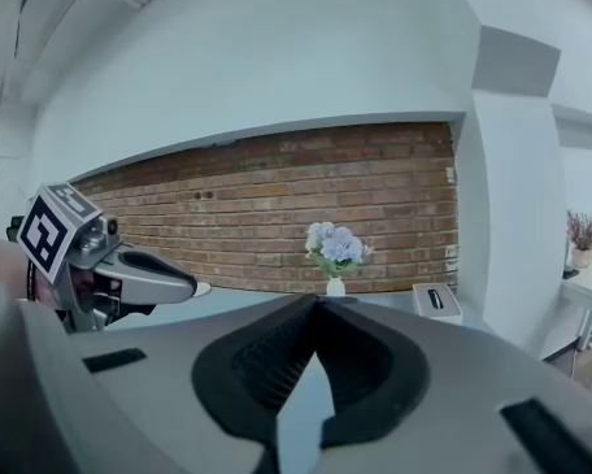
<question>Which is closer to the camera if you compare the small white box @ (x=435, y=300) and the spot at pixel (x=429, y=151)?
A: the spot at pixel (x=429, y=151) B: the small white box @ (x=435, y=300)</question>
<answer>B</answer>
<question>which of the spot at pixel (x=300, y=33) and the spot at pixel (x=203, y=59) does the camera see from farther away
A: the spot at pixel (x=203, y=59) B: the spot at pixel (x=300, y=33)</question>
<answer>A</answer>
<question>Is it the case that the spot at pixel (x=492, y=129) is closer to the camera than the spot at pixel (x=175, y=178)?
A: No B: Yes</question>
<answer>B</answer>
<question>depth from camera for the spot at pixel (x=396, y=205)
A: 16.7 cm B: 33.4 cm C: 66.8 cm D: 8.4 cm</question>
<answer>C</answer>
<question>What distance separates the small white box @ (x=435, y=300) from the spot at pixel (x=300, y=33)?
A: 104.5 cm B: 187.7 cm</question>
<answer>A</answer>
<question>Estimate depth: the spot at pixel (x=223, y=44).
A: 57.2 cm B: 31.1 cm C: 17.0 cm D: 9.2 cm</question>
<answer>A</answer>
<question>What's the distance between the spot at pixel (x=492, y=129) and the spot at pixel (x=429, y=151)?
A: 5.4 cm B: 24.8 cm C: 11.5 cm</question>
<answer>B</answer>
<question>How far from the spot at pixel (x=223, y=44) is the spot at pixel (x=203, y=59)?
A: 6.4 cm B: 11.3 cm</question>
<answer>B</answer>
